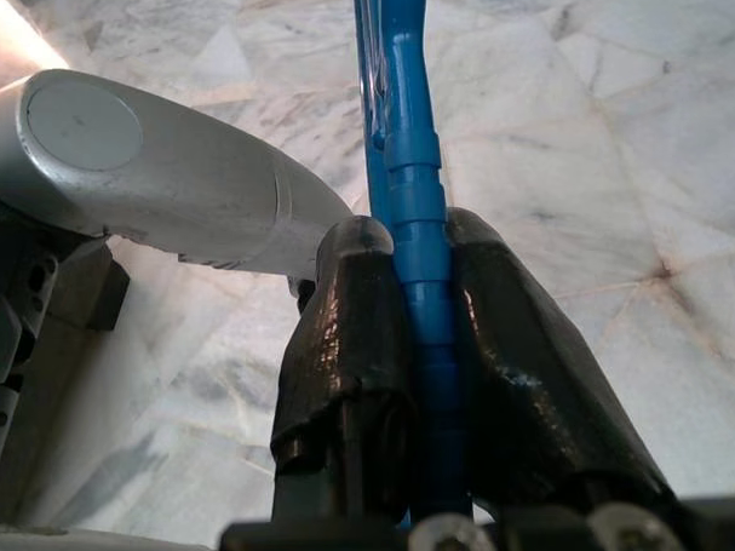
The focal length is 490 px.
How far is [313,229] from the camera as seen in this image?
332 millimetres

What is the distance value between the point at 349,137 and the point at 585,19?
560 mm

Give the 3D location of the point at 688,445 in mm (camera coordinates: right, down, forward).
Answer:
(449, 237, 696)

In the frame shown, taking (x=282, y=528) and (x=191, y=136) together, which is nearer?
(x=282, y=528)

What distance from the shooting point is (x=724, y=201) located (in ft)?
2.746

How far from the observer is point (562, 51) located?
3.302 ft

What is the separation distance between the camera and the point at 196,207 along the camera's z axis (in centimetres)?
26.5

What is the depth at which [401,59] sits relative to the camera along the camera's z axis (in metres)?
0.082

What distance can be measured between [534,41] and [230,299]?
2.720ft

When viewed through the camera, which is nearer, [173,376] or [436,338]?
[436,338]

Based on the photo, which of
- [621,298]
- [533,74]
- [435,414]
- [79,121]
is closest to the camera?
[435,414]

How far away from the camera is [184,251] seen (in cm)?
28.9

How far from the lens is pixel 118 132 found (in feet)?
0.793

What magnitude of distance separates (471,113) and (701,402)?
64.5 cm

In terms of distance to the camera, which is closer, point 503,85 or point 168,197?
point 168,197

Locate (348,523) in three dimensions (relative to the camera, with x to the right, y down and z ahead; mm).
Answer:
(-3, 34, 68)

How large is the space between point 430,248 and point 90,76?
0.812ft

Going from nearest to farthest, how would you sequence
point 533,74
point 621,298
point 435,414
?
point 435,414 < point 621,298 < point 533,74

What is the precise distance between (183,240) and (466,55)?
0.963 meters

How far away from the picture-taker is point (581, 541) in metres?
0.063

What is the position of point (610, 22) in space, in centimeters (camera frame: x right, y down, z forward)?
(50.8, -52.9, 101.7)

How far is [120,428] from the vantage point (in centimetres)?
90.2

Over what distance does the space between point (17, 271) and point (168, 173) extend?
0.273 ft
